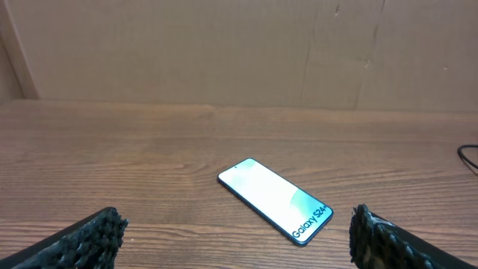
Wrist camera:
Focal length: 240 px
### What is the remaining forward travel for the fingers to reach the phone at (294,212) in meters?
0.164 meters

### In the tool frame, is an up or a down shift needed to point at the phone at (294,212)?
down

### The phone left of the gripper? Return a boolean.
false

